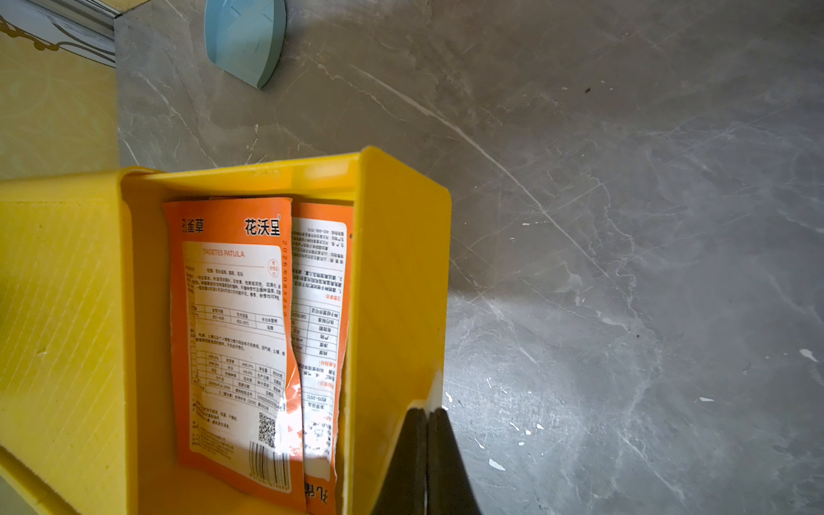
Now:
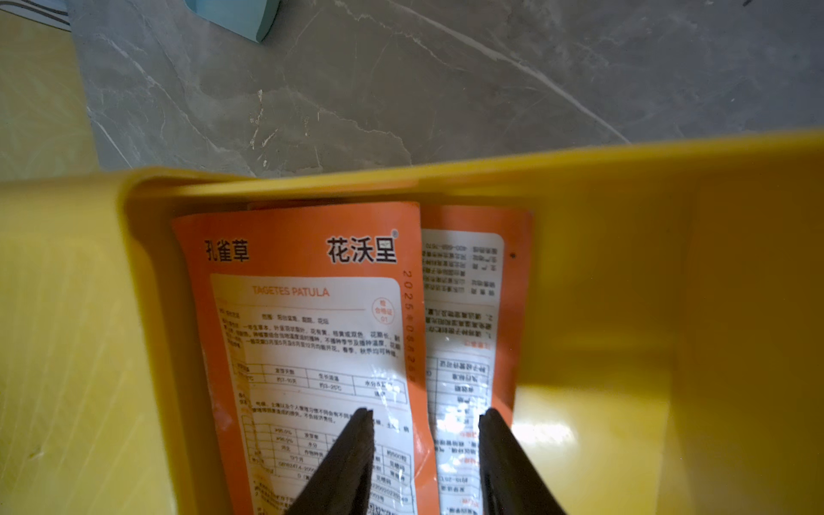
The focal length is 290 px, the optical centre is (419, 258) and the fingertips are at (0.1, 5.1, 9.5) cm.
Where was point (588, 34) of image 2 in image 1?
[488, 102]
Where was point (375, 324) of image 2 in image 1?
[269, 277]
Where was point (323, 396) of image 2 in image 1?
[238, 330]
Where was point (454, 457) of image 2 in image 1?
[316, 380]
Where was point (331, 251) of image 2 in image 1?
[246, 227]
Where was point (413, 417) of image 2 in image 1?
[286, 344]
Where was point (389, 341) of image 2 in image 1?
[276, 289]
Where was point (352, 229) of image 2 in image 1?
[258, 214]
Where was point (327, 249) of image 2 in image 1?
[244, 226]
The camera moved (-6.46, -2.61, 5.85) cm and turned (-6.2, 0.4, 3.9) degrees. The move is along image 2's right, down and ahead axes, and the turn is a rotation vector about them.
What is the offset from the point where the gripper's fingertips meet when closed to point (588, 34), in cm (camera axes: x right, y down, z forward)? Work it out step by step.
Same point in image 1: (488, 102)
Lens distortion: small
Corrected for the turn = (488, 102) rotated by (6.2, -0.4, -3.9) degrees = (478, 54)
Shift in x = 478 − 588 = -110 px
Pixels from centre = 478 − 419 = 59 px
Depth = (focal length × move right − pixels from centre × move ahead) / shift = (290 × (-6.46) − 59 × 5.85) / (-110) = (-1873.4 − 345.15) / (-110) = -2218.55 / (-110) = 20.2 cm
Right of the camera ≈ 11.7 cm
Down from the camera ≈ -14.6 cm
From the fingertips = (right, down, depth) − fingertips = (11.7, -14.6, 20.2) − (0.1, 5.1, 9.5) = (11.6, -19.7, 10.7) cm
Would the fingertips close on that exact spot? no
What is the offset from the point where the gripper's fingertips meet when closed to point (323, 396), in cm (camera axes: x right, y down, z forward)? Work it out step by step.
Same point in image 1: (238, 330)
Lens distortion: small
Corrected for the turn = (238, 330) rotated by (6.2, -0.4, -3.9) degrees = (244, 310)
Shift in y = 310 − 396 = -86 px
Pixels from centre = 310 − 258 = 52 px
Depth = (focal length × move down − pixels from centre × move ahead) / shift = (290 × (-2.61) − 52 × 5.85) / (-86) = (-756.9 − 304.2) / (-86) = -1061.1 / (-86) = 12.3 cm
Right of the camera ≈ -4.1 cm
Down from the camera ≈ 5.5 cm
From the fingertips = (right, down, depth) − fingertips = (-4.1, 5.5, 12.3) − (0.1, 5.1, 9.5) = (-4.2, 0.4, 2.8) cm
Would the fingertips close on that exact spot? no
